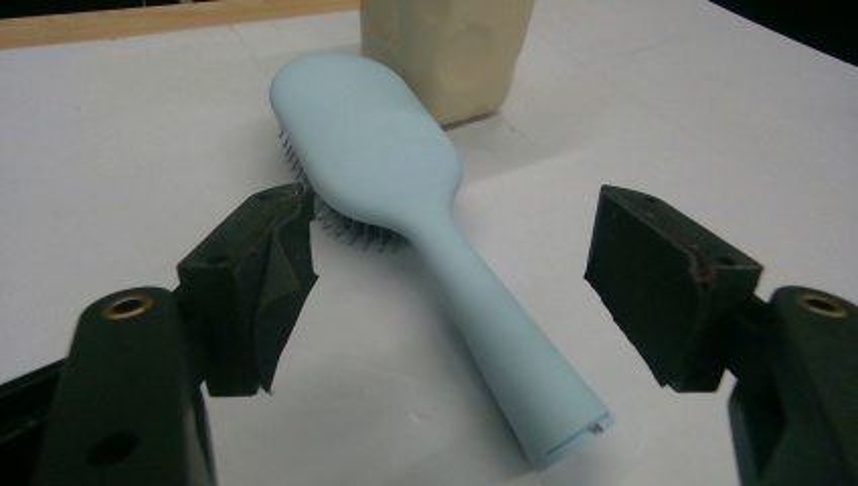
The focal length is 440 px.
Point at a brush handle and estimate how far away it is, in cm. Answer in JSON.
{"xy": [555, 412], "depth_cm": 13.6}
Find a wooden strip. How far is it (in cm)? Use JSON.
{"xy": [108, 25], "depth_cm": 31.8}
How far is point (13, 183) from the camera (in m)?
0.206
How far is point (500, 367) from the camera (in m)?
0.150
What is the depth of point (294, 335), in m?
0.173
